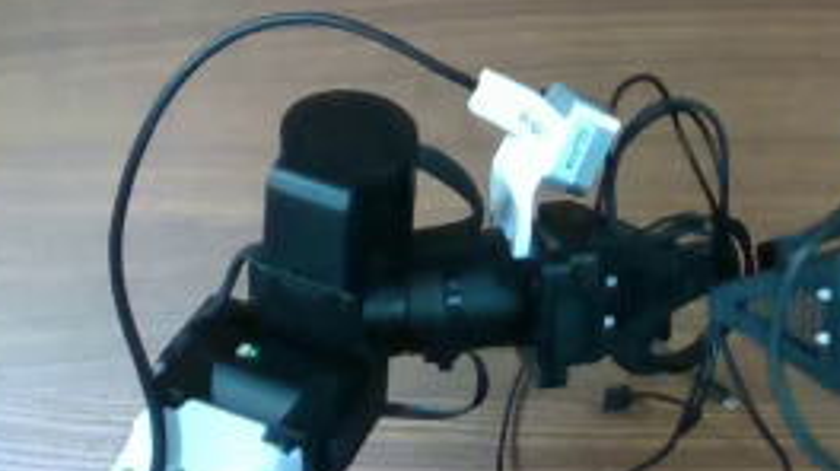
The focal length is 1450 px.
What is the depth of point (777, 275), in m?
0.657
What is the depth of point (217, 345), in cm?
59.4
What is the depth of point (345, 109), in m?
0.607
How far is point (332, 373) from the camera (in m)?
0.594
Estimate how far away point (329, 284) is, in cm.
59.9
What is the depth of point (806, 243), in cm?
74.9
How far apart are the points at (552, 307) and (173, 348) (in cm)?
16.1
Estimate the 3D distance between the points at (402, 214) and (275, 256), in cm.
5.5
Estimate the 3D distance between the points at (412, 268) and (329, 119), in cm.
8.2
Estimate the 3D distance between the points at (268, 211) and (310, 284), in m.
0.037
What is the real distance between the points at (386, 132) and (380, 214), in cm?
3.4
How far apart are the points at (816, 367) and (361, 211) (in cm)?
21.4
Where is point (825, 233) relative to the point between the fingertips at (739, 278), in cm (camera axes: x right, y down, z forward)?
4.6, -2.3, 2.4
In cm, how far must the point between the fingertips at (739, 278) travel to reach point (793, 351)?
7.1
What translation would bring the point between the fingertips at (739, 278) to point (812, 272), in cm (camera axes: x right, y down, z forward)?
2.6, -0.2, -7.7
